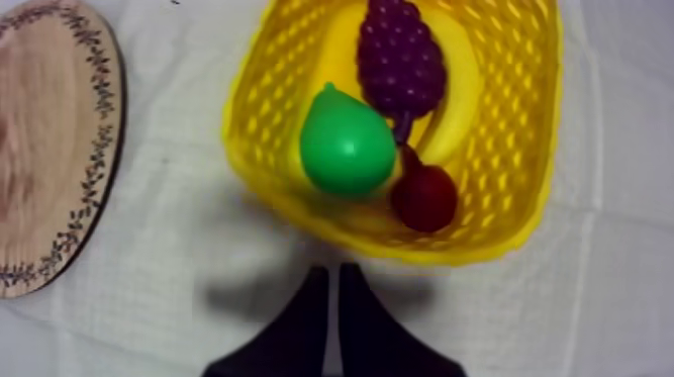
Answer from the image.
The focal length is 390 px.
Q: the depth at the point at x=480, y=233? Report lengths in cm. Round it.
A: 22 cm
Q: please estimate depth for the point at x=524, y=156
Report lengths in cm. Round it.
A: 23 cm
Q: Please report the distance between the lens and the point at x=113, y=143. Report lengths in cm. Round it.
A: 27 cm
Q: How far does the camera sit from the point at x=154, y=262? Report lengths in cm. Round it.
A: 28 cm
